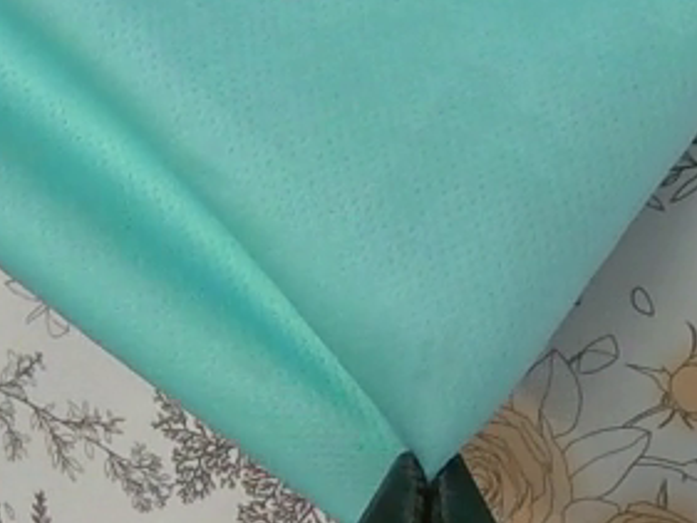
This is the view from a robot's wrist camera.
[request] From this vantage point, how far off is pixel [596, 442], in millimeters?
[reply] 193 millimeters
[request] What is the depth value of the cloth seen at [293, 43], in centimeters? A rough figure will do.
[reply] 17 centimeters
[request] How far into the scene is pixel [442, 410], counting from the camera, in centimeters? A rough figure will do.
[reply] 15 centimeters
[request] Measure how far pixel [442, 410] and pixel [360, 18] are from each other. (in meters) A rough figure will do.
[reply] 0.07 meters
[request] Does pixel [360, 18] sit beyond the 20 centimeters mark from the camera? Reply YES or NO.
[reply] NO
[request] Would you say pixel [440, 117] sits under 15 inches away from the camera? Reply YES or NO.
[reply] YES
